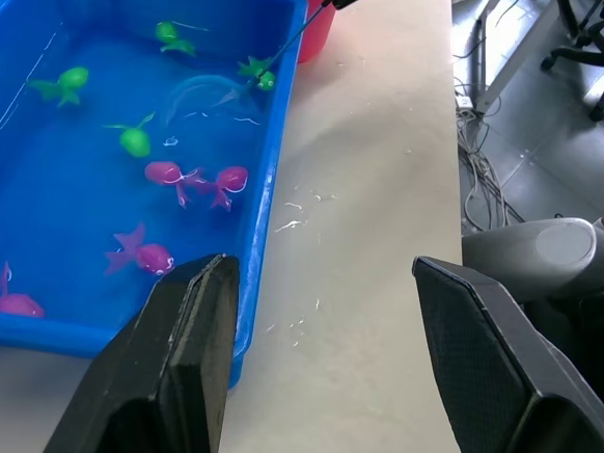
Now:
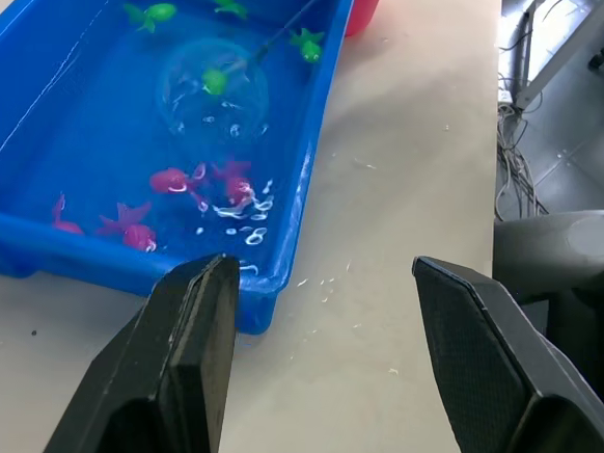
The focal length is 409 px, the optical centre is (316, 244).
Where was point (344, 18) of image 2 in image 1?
[294, 50]
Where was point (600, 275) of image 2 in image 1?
[570, 283]
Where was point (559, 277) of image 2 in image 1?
[531, 287]
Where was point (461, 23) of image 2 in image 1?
[414, 42]
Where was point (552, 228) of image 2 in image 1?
[520, 238]
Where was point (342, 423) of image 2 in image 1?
out of view
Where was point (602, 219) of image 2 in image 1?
[567, 227]
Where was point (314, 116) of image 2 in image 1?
[269, 158]
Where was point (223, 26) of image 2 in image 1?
[172, 63]
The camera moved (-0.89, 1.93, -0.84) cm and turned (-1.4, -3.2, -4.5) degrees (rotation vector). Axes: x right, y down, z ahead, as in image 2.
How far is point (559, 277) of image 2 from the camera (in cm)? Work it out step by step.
Match in image 1: (531, 287)
Lens distortion: small
Corrected for the turn = (531, 287) rotated by (1.4, 3.2, 4.5) degrees = (557, 296)
Shift in y = 296 - 277 = 19 px
Pixels from centre = 296 - 244 = 52 px
Depth = (focal length * move down - pixels from centre * move ahead) / shift = (409 * 1.93 - 52 * (-0.84)) / 19 = (789.37 - (-43.68)) / 19 = 833.05 / 19 = 43.8 cm
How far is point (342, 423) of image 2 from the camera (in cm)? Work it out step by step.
Match in image 1: out of view, so can't triangulate
Estimated depth ≈ 23.1 cm
